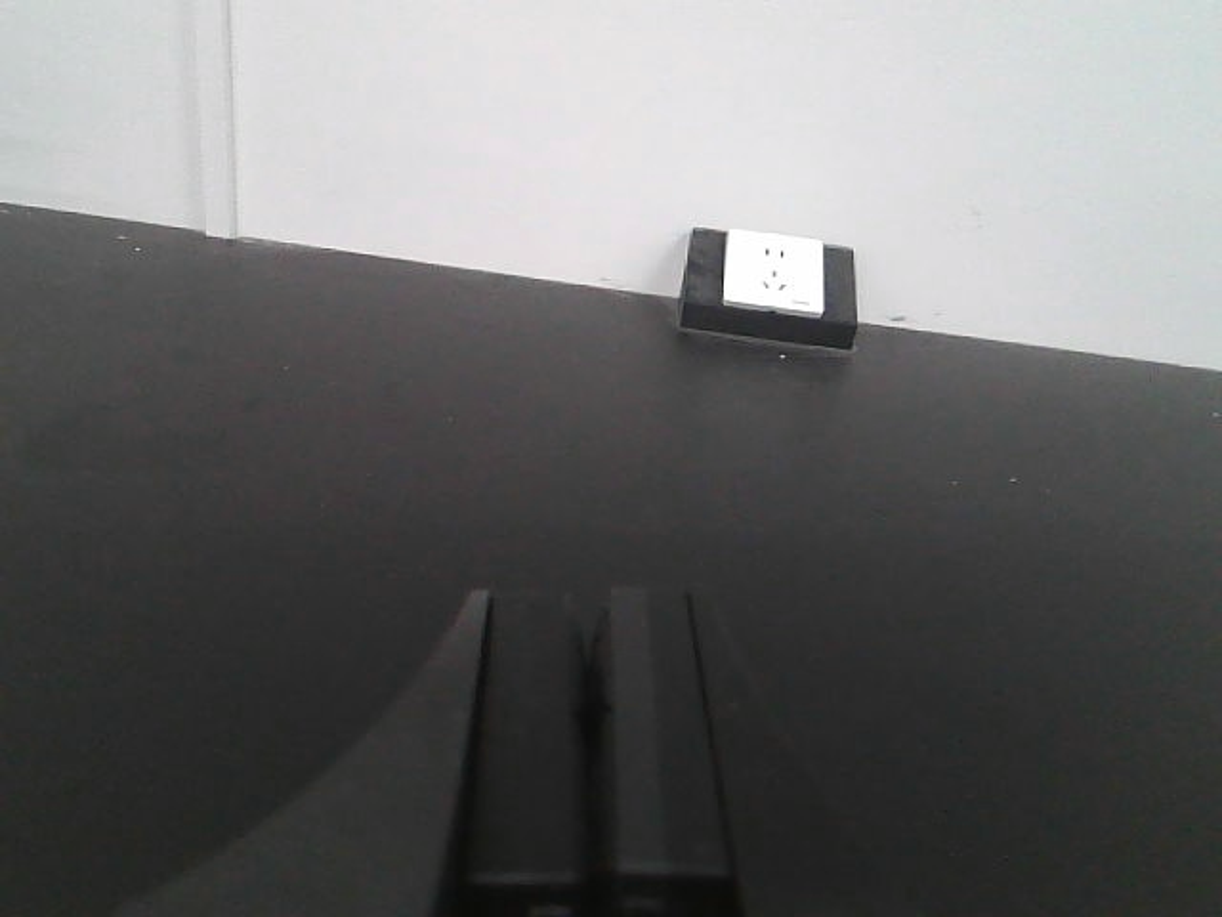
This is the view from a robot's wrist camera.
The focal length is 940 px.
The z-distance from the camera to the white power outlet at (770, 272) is 81 centimetres.
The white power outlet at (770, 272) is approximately 9 centimetres in width.
